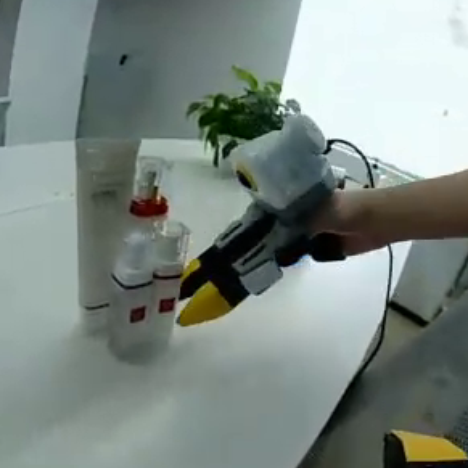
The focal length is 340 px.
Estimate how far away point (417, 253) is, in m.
1.948
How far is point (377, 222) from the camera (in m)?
0.256
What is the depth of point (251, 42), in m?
2.218
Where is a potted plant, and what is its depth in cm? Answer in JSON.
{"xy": [232, 119], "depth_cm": 95.9}
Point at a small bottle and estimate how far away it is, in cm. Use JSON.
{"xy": [132, 272], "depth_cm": 26.4}
